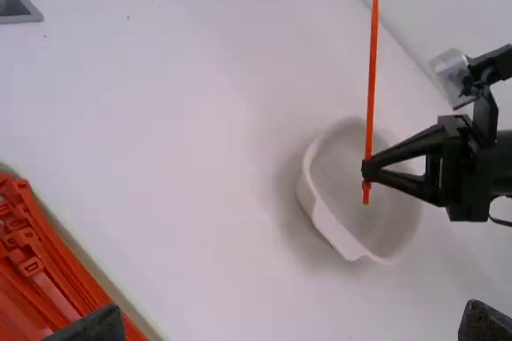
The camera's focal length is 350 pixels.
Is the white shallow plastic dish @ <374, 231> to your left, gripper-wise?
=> no
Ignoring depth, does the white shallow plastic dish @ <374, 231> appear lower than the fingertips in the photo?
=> No.
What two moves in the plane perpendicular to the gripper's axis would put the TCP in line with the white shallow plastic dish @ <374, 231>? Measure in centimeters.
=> The in-plane displacement from the gripper axis to the white shallow plastic dish @ <374, 231> amounts to 9.4 cm right and 14.0 cm down.
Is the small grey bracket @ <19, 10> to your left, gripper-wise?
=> yes
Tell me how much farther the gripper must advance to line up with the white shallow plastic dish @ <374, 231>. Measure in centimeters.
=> The forward offset of the white shallow plastic dish @ <374, 231> from the gripper's fingertips along the gripper's axis is 27.0 cm.
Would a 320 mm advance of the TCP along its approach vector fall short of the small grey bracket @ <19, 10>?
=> no
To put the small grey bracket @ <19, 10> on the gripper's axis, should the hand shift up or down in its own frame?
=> For pointing at the small grey bracket @ <19, 10>, the required vertical shift in gripper coordinates is up.
